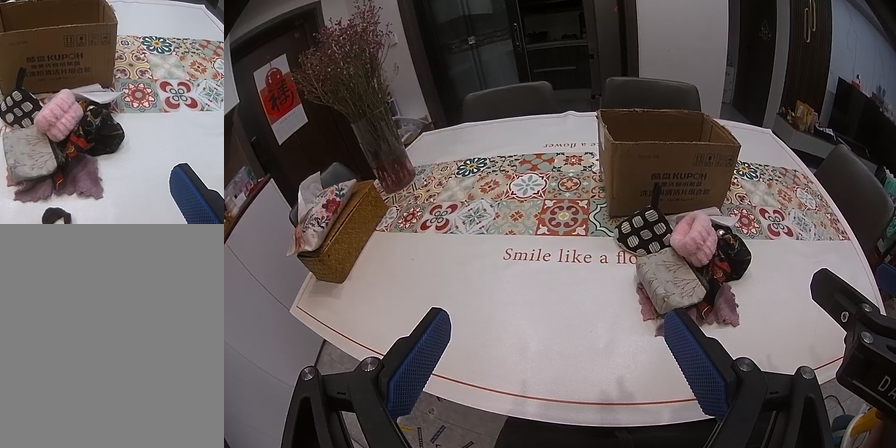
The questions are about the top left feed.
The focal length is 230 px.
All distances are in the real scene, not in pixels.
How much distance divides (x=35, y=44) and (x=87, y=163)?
0.218 metres

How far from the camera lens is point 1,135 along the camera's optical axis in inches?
15.27

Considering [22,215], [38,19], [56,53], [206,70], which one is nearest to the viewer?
[22,215]

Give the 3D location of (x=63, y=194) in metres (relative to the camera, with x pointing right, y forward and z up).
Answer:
(-0.070, 0.332, -0.127)

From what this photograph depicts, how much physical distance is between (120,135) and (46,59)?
18.8 cm

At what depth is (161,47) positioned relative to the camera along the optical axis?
0.619 meters

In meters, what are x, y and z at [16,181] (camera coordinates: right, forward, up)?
(-0.145, 0.328, -0.111)

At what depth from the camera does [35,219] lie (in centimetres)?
30.0

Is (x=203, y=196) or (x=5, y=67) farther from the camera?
(x=5, y=67)

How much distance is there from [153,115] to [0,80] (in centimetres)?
30.9

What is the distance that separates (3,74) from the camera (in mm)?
401

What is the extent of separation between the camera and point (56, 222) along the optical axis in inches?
11.82

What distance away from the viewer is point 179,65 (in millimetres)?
570

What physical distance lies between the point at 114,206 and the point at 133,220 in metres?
0.036

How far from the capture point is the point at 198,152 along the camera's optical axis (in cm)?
40.3

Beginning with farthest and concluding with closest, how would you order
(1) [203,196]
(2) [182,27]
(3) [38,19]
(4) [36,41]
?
(2) [182,27], (3) [38,19], (4) [36,41], (1) [203,196]

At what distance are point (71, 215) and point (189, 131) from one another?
0.264 metres

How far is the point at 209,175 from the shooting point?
0.374 meters

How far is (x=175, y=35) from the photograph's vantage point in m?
0.674

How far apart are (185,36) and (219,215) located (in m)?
0.687

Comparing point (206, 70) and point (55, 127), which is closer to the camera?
point (55, 127)

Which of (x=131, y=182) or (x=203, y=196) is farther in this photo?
(x=131, y=182)

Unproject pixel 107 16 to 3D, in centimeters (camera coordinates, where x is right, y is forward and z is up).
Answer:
(-0.5, 44.8, 19.5)
